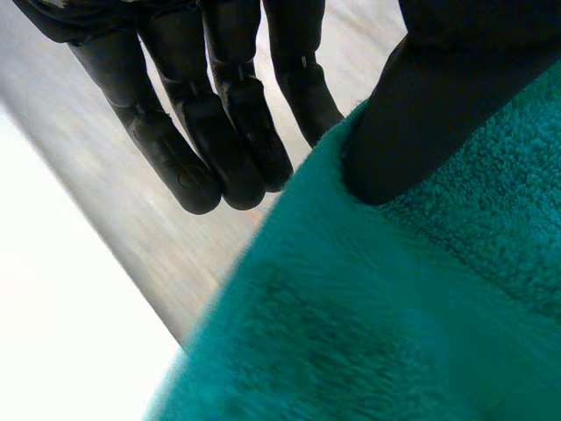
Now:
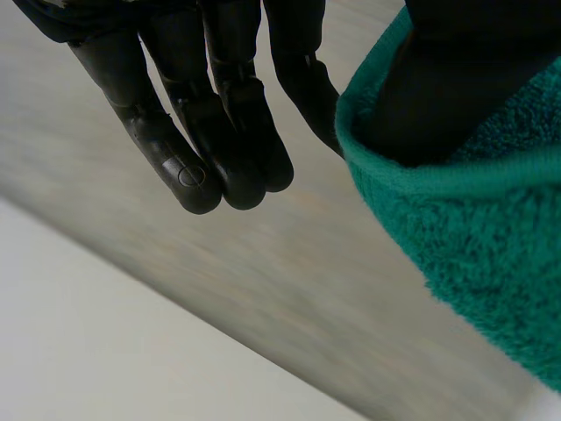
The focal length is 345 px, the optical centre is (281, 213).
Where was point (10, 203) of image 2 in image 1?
[45, 164]
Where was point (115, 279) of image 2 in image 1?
[110, 271]
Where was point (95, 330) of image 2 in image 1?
[69, 317]
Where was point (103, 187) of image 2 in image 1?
[135, 177]
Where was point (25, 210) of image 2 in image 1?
[55, 176]
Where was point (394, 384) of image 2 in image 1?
out of view
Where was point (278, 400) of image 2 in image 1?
out of view
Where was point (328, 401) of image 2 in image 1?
out of view
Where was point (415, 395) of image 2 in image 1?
out of view
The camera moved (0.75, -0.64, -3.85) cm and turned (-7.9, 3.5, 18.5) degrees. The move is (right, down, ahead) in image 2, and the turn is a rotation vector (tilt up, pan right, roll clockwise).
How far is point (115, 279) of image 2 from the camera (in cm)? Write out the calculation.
Match in image 1: (110, 271)
Lens distortion: small
With the camera's turn undone = (110, 271) rotated by (7.9, -3.5, -18.5) degrees = (108, 279)
Shift in x = 108 − 115 = -7 px, too small to triangulate
Depth by eye ≈ 61.4 cm
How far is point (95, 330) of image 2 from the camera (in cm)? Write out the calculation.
Match in image 1: (69, 317)
Lens distortion: small
With the camera's turn undone = (69, 317) rotated by (7.9, -3.5, -18.5) degrees = (86, 334)
Shift in x = 86 − 95 = -9 px, too small to triangulate
Depth by eye ≈ 59.0 cm
